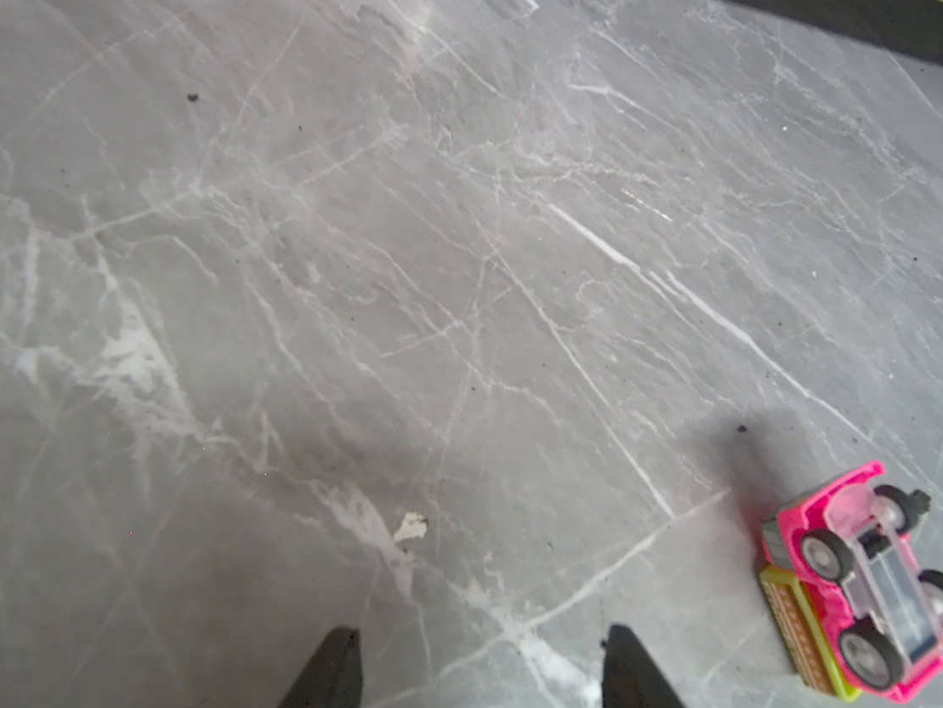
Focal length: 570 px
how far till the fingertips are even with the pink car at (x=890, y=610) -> 2.8cm
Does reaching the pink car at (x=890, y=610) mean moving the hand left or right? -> right
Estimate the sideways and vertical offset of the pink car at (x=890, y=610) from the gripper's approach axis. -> right by 9.5cm, down by 2.5cm
